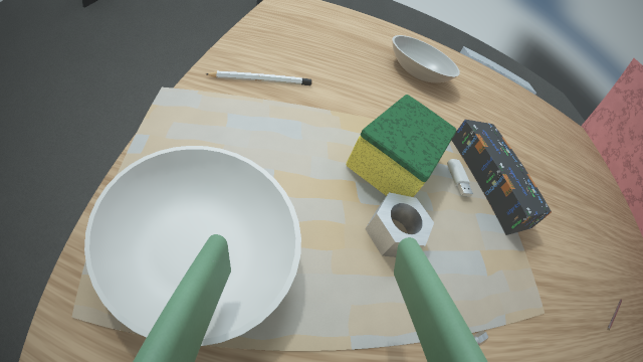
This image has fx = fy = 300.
The estimated distance from the box near [500, 176] to the nut near [405, 216] is 11.7 cm.
The estimated distance from the pencil near [260, 77] to the sponge near [401, 148] is 15.7 cm.
The estimated distance from the plug near [459, 177] to the bowl near [174, 226] is 23.5 cm.
The estimated distance from the surface at [42, 186] to the surface at [278, 98] is 116.7 cm.
The estimated distance from the surface at [221, 141] to the surface at [291, 276] is 12.5 cm.
The estimated distance from the surface at [91, 251] to the surface at [120, 13] is 259.2 cm.
